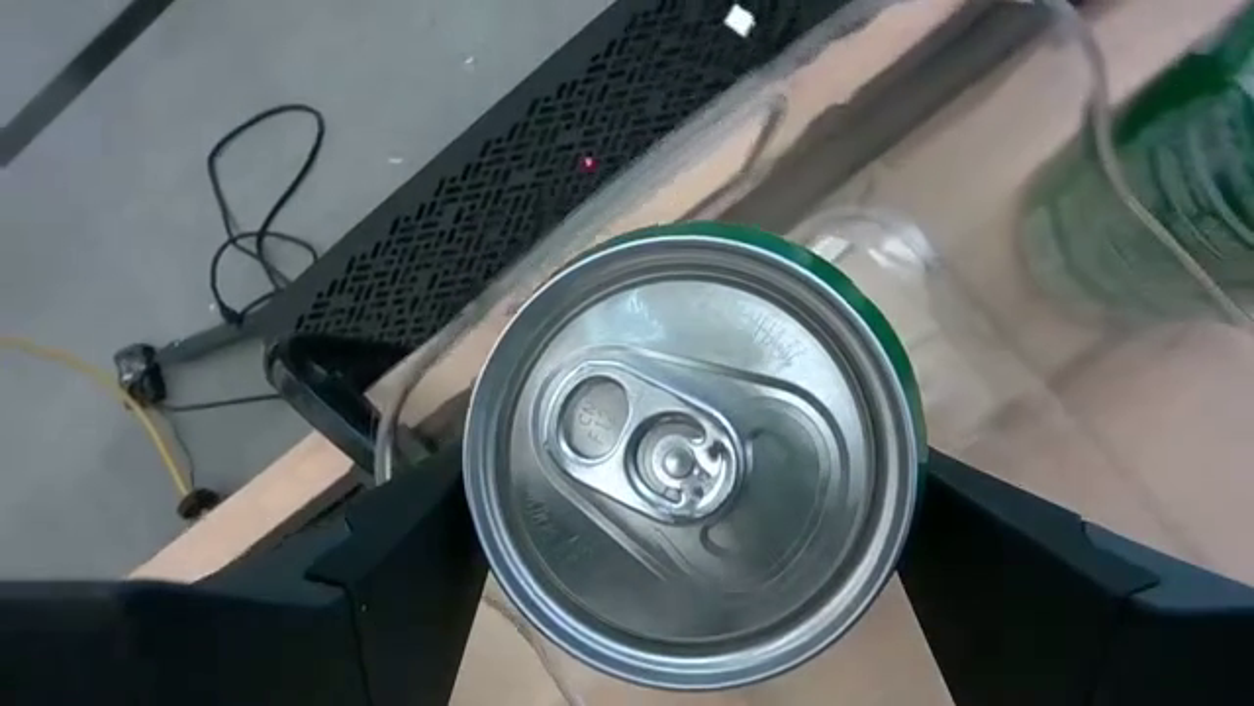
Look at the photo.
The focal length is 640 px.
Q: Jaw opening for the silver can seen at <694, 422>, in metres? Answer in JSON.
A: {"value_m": 0.057}
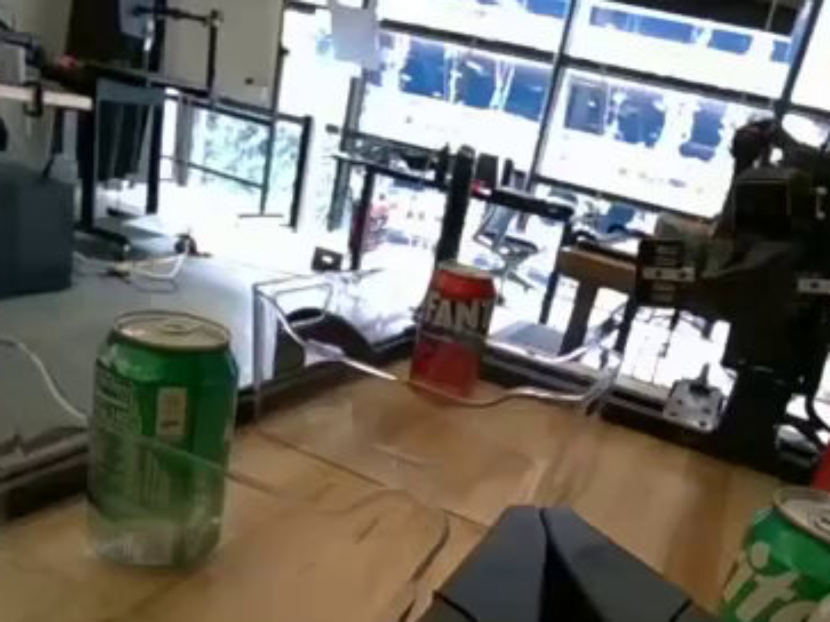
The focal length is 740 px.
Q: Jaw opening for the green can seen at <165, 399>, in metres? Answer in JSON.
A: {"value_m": 0.061}
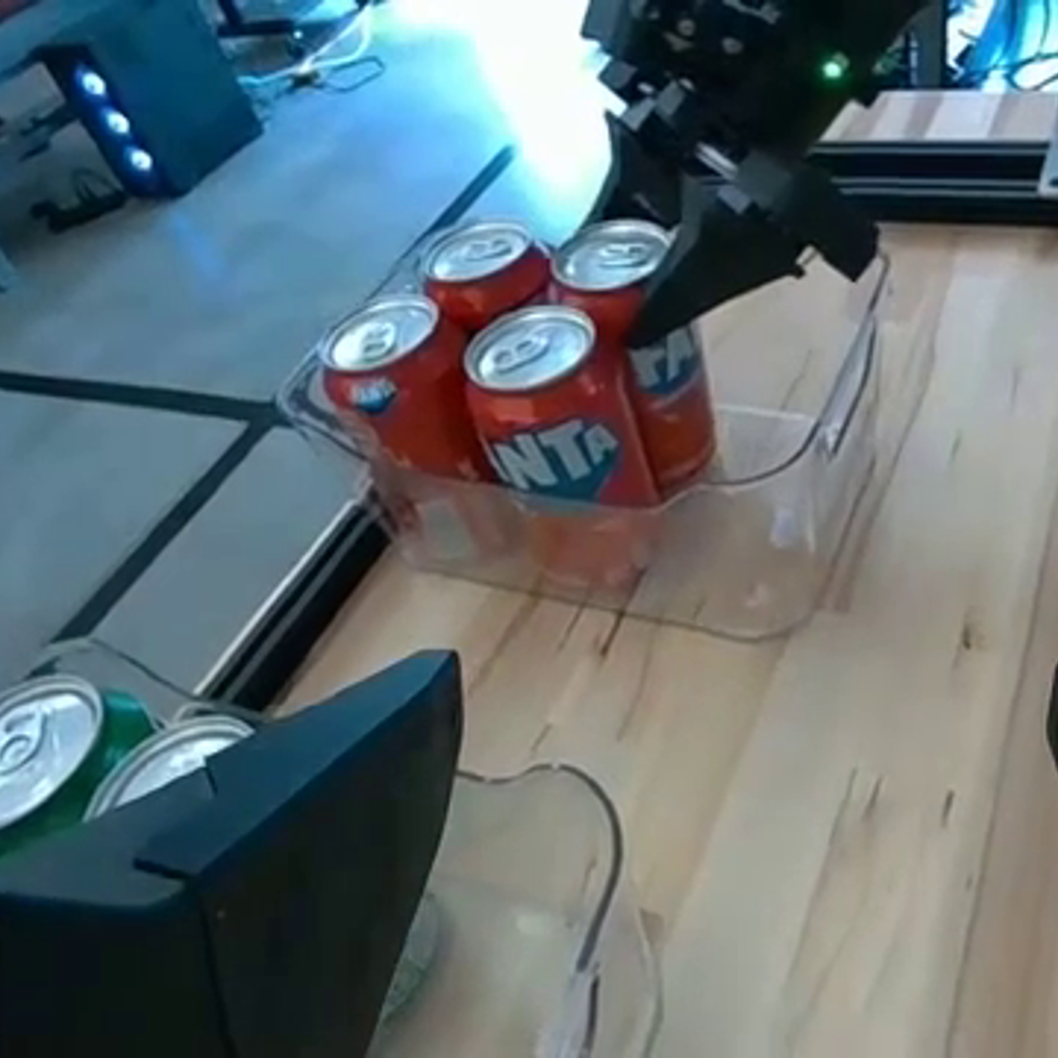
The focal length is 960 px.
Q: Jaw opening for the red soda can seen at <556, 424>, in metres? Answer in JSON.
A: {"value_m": 0.062}
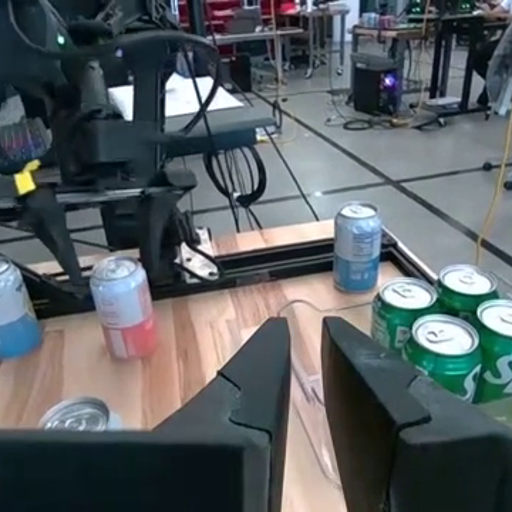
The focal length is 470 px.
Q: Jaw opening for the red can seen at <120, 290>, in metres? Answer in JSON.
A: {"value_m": 0.064}
